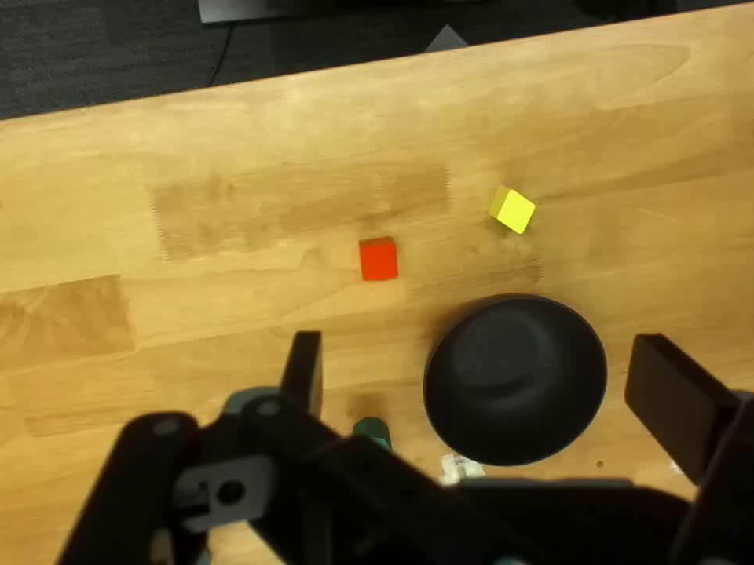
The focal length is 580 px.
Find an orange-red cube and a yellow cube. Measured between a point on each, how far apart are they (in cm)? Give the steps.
Orange-red cube: pixel (378, 252), depth ~ 52.6 cm
Yellow cube: pixel (510, 209), depth ~ 50.9 cm
Gap across the image ~ 12.2 cm
Depth gap = 52.6 - 50.9 = 1.7 cm
Straight-line distance = sqrt(gap across the image**2 + depth gap**2) = sqrt(12.2**2 + 1.7**2) = 12.3 cm
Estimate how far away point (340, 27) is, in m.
1.275
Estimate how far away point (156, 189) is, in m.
0.521
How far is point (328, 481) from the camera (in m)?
0.089
